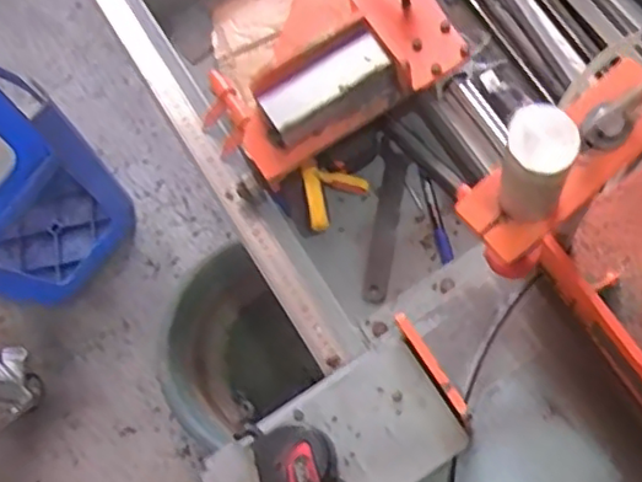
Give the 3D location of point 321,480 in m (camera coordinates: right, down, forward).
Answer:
(0.003, 0.186, 0.563)

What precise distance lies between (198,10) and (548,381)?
2.069ft

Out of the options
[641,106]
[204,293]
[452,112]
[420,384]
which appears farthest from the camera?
[204,293]

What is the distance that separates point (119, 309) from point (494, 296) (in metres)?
0.993

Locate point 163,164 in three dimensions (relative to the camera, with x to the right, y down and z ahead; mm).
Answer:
(-298, -149, 1509)

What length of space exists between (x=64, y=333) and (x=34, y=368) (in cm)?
7.7

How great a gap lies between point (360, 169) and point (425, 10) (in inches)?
7.25

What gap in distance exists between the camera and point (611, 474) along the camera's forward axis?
56.9cm

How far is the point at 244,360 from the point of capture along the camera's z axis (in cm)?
135.1

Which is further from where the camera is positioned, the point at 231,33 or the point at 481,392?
the point at 231,33

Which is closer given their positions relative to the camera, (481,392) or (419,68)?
(481,392)

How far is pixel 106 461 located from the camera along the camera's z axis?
1388 mm

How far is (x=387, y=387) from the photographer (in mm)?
608

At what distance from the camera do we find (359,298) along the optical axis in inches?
30.87

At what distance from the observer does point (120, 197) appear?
1.440 m

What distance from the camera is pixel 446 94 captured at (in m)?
0.776

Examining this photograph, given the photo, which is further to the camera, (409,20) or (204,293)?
(204,293)

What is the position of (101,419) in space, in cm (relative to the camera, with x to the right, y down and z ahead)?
(-37.9, 32.0, 134.8)

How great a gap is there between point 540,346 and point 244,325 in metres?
0.776

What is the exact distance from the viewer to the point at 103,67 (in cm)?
159.8

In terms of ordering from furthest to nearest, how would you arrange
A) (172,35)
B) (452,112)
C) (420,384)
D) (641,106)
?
(172,35), (452,112), (420,384), (641,106)

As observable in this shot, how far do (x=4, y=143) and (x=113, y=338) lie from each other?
485 mm

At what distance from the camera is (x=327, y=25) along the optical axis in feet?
2.385
